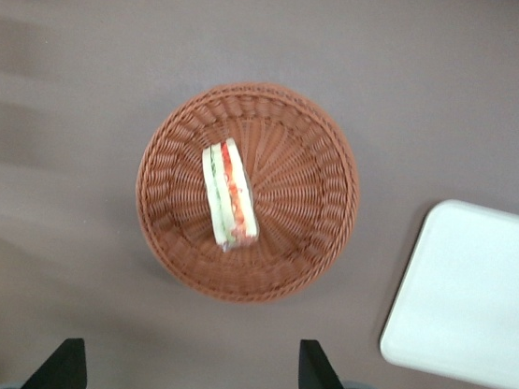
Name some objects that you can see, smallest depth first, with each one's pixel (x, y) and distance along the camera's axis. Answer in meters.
wrapped sandwich: [235, 224]; 0.418 m
brown wicker basket: [301, 167]; 0.507 m

